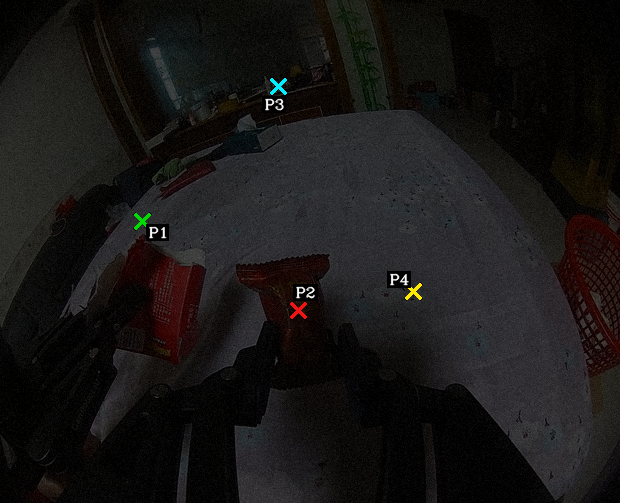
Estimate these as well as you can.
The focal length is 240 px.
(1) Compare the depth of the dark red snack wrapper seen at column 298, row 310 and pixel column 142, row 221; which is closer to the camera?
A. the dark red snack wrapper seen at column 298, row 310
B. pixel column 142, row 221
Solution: A
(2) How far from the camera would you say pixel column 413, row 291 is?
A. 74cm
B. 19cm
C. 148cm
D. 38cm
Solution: B
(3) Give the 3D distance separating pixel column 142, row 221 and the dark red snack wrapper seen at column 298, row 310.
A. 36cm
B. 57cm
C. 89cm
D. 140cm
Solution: B
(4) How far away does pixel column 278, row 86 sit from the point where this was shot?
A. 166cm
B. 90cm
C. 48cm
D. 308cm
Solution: B
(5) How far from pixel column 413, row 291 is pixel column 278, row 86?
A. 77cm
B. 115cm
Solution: B
